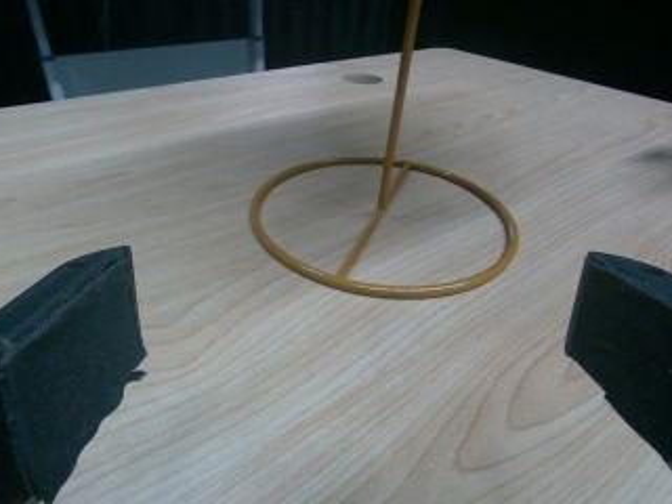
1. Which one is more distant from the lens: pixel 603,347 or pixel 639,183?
pixel 639,183
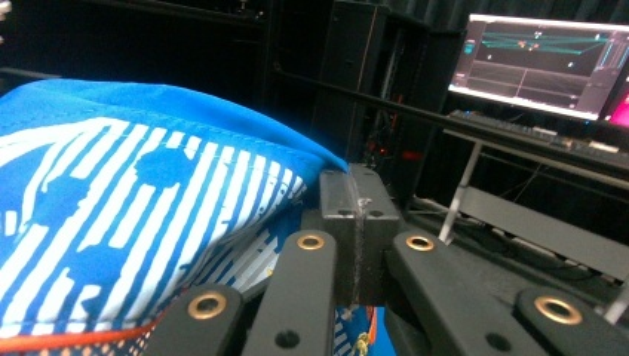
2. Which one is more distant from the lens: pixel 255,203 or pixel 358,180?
pixel 358,180
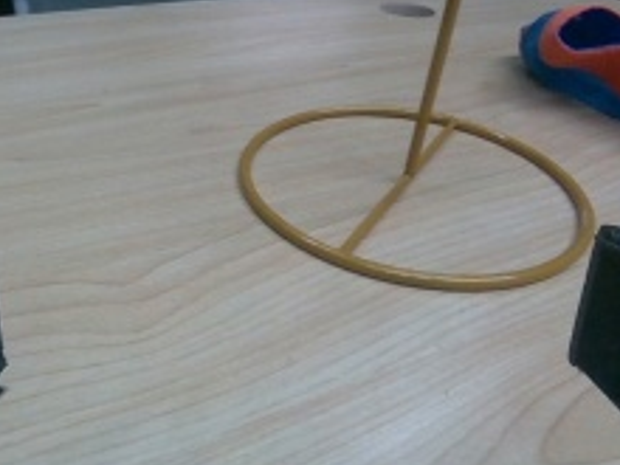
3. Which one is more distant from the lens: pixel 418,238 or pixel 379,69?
pixel 379,69
